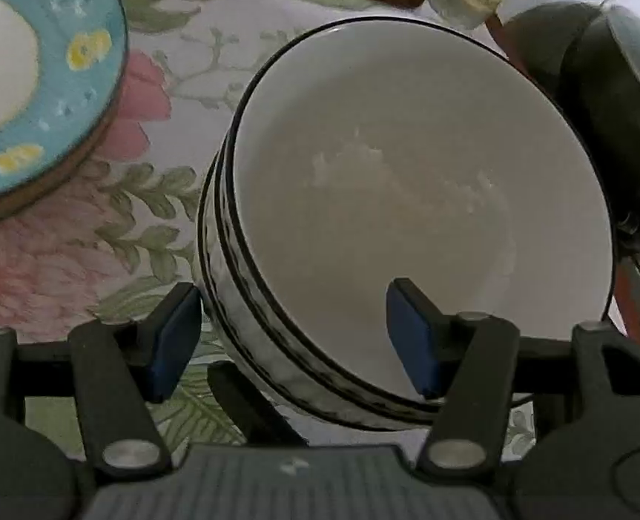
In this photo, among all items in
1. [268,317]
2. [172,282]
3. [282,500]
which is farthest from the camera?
[172,282]

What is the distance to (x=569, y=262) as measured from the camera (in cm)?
18.0

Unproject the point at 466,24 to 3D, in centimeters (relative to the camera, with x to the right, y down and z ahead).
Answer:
(14.6, -22.4, 49.0)

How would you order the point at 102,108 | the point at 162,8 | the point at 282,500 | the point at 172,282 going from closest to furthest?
the point at 282,500 → the point at 102,108 → the point at 172,282 → the point at 162,8

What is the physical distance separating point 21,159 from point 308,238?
0.399 feet

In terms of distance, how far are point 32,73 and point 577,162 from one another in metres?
0.241

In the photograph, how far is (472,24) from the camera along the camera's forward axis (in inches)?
19.39

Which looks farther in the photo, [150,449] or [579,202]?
[579,202]

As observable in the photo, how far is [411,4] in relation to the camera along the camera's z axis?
457 millimetres

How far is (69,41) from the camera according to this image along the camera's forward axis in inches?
9.28

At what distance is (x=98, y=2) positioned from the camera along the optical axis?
24.0 centimetres

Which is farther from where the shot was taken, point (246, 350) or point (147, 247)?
point (147, 247)

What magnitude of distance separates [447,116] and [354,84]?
0.123 feet

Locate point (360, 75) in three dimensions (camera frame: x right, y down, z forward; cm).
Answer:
(1.4, -6.1, 17.8)

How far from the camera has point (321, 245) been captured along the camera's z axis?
0.182 meters

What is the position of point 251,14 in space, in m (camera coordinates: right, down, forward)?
(-0.048, -0.172, 0.362)

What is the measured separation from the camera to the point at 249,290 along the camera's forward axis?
140 millimetres

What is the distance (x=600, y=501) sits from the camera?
2.12 inches

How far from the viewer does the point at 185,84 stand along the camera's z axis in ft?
1.008

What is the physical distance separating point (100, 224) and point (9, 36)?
109mm

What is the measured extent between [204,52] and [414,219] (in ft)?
0.665

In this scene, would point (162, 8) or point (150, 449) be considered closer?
point (150, 449)

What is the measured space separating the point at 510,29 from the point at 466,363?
24.06 inches
